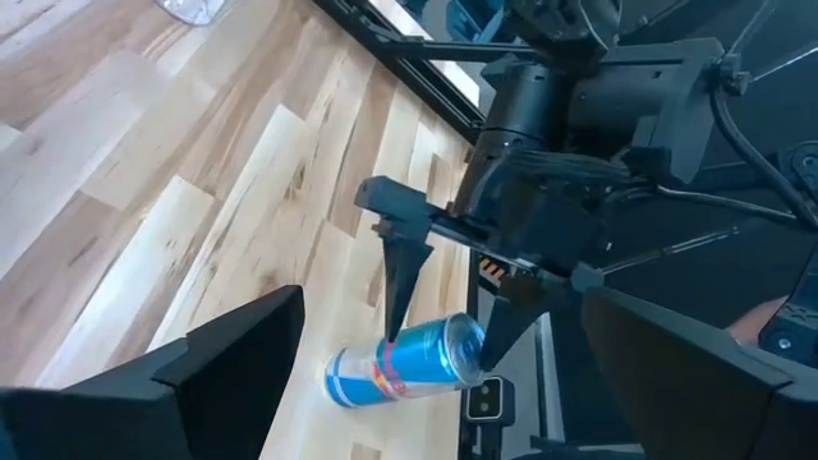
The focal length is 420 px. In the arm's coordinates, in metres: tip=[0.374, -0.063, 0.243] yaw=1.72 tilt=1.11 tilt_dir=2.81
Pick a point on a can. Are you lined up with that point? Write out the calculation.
Can: pixel (418, 366)
Where the gripper would land if lowered vertically: (164, 419)
Offset right in the picture ≈ 0.131 m
Offset up in the picture ≈ 0.037 m
Picture right, in the arm's axes = (cos(yaw), sin(yaw)) = (cos(1.72), sin(1.72)) = (-0.149, 0.989)
Picture up, in the arm's axes = (-sin(yaw), cos(yaw)) = (-0.989, -0.149)
Move = offset right × picture right + offset up × picture up = 0.131 × (-0.149, 0.989) + 0.037 × (-0.989, -0.149) = (-0.056, 0.124) m
Goal = tip + move = (0.374, -0.063) + (-0.056, 0.124) = (0.318, 0.061) m
Distance to move = √((-0.056)² + 0.124²) = 0.136 m
Lined up (within 0.02 m)? 0.136 ≥ 0.02, so no
